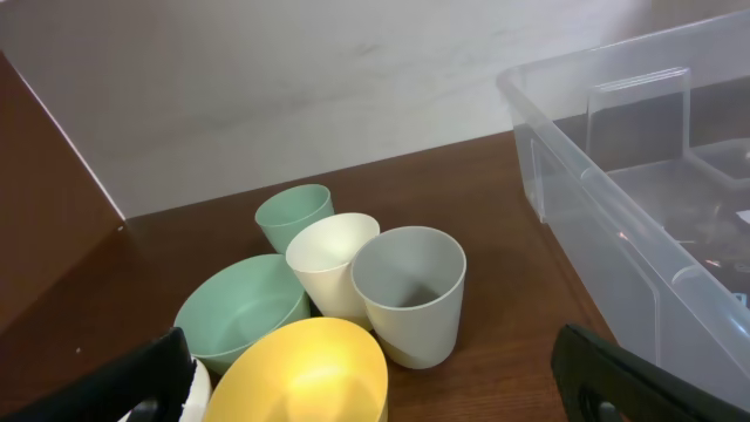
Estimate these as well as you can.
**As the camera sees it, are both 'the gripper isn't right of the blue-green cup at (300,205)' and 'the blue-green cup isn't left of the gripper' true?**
no

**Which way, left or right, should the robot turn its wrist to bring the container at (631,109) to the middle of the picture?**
right

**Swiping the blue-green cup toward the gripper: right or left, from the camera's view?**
right

